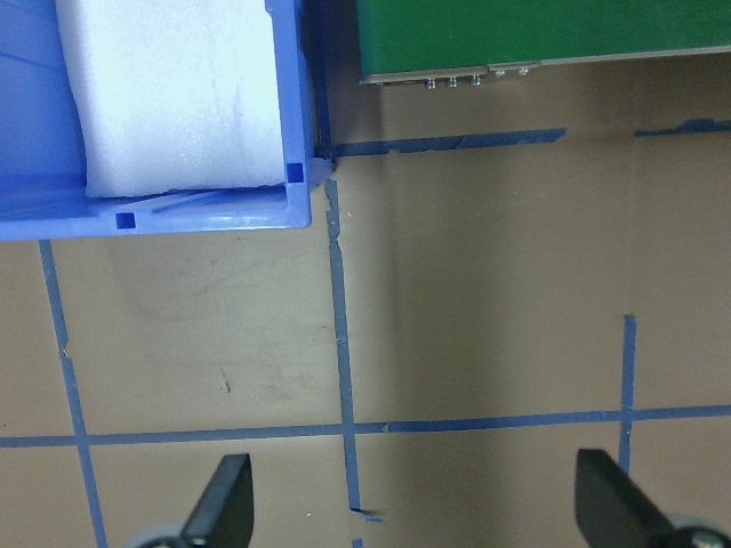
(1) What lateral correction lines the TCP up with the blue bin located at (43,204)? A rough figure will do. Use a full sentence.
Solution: Lining my fingers up with the blue bin located at (43,204) takes a sideways move of 23cm to the left.
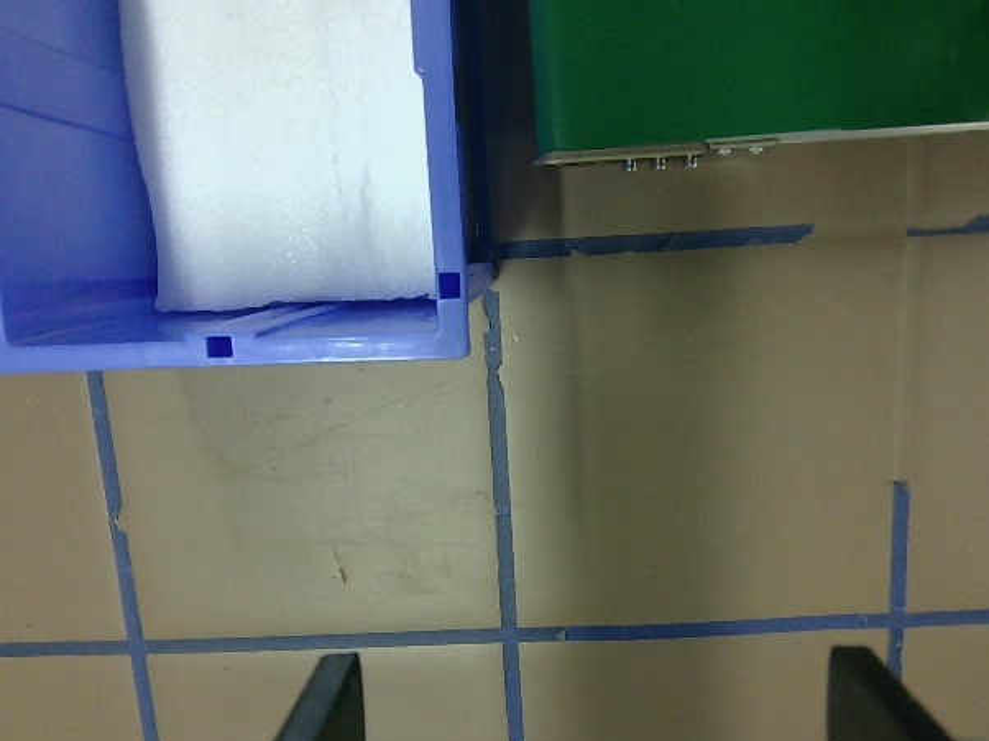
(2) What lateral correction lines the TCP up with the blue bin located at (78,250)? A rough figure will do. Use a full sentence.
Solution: Lining my fingers up with the blue bin located at (78,250) takes a sideways move of 23cm to the left.
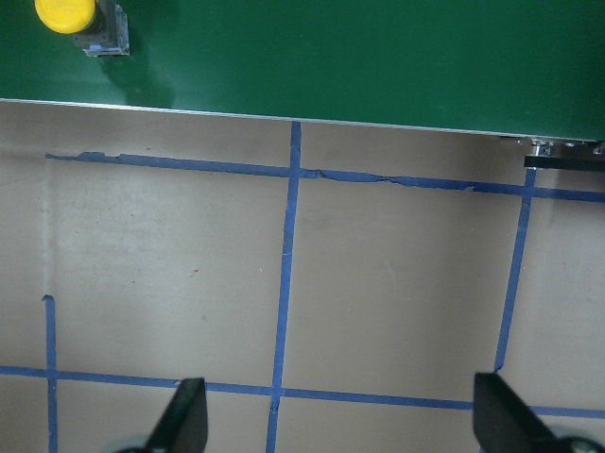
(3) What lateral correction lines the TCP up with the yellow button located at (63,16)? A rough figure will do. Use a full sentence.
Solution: Lining my fingers up with the yellow button located at (63,16) takes a sideways move of 18cm to the left.
